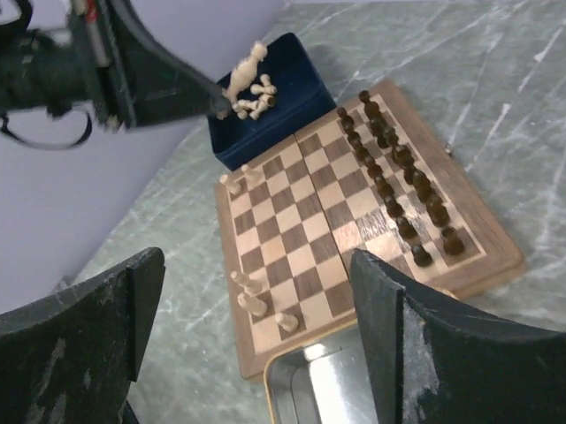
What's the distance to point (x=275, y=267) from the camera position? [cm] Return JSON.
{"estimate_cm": 44}
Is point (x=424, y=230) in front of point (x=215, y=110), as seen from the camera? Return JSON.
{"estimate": false}
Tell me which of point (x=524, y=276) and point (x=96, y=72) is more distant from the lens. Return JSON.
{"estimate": "point (x=524, y=276)"}
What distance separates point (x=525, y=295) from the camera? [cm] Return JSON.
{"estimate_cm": 33}
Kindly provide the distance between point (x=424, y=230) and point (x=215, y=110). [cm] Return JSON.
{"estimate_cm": 22}
